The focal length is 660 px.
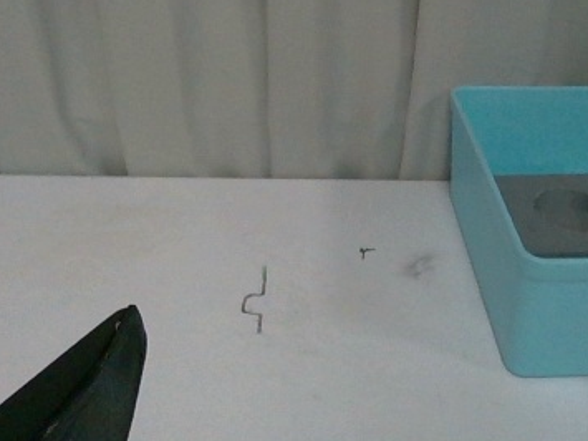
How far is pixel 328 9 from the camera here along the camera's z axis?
0.504 meters

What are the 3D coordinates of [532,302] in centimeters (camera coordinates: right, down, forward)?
(13.6, 4.7, 37.2)

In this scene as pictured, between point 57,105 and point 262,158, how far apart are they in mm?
182

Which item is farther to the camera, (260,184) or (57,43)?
(260,184)

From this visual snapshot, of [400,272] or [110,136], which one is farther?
[110,136]

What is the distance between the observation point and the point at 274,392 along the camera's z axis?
418 mm

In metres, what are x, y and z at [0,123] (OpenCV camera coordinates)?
(-0.257, -0.086, 0.593)

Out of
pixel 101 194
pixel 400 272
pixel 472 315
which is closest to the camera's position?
pixel 472 315

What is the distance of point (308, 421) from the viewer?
39.8 cm

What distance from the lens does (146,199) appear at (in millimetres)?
597

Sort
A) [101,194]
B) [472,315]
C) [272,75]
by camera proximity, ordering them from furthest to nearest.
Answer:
[101,194] → [272,75] → [472,315]

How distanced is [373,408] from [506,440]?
79 millimetres

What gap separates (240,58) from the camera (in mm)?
543

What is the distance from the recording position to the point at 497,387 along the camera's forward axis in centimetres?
41.3

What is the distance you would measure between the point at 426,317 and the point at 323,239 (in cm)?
11.6

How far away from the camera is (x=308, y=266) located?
0.514 metres

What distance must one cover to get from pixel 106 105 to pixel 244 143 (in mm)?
124

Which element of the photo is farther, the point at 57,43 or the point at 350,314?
the point at 57,43

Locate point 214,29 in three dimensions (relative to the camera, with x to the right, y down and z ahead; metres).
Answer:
(-0.063, -0.153, 0.526)

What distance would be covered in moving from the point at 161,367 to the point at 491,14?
352 mm

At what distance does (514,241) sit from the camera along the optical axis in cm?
37.3

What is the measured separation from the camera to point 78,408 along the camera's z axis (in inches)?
3.25

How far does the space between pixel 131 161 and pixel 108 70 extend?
0.311ft
